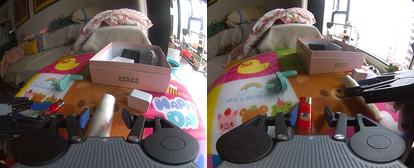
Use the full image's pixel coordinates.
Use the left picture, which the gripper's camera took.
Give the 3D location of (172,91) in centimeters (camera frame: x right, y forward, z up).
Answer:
(17.6, 20.9, -1.0)

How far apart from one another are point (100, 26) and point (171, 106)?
0.493 meters

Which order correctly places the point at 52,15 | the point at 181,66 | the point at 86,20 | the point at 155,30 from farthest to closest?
the point at 181,66 > the point at 52,15 > the point at 86,20 > the point at 155,30

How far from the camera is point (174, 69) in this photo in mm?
1040

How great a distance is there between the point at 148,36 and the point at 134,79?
2.686 feet

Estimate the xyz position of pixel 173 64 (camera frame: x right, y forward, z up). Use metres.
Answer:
(1.073, 1.206, 0.361)

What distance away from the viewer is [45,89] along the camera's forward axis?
0.859 ft

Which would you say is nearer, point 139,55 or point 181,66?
point 139,55

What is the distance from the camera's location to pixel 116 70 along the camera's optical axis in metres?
0.215

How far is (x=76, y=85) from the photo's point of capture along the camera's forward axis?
0.266m

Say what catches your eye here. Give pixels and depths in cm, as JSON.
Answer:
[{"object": "open pink box", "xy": [129, 80], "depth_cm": 22.0}, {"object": "cream tube", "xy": [103, 113], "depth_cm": 12.9}, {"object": "lighter", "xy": [54, 108], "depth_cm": 18.5}, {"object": "white plug charger", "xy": [140, 100], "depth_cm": 16.5}]

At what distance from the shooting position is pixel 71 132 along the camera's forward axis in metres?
0.062

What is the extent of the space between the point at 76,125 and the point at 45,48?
157.5 centimetres

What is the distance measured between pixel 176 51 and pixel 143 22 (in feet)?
8.159

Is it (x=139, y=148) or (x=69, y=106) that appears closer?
(x=139, y=148)

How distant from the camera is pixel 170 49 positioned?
7.188ft

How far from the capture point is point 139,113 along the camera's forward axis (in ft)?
0.576

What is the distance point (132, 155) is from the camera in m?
0.041
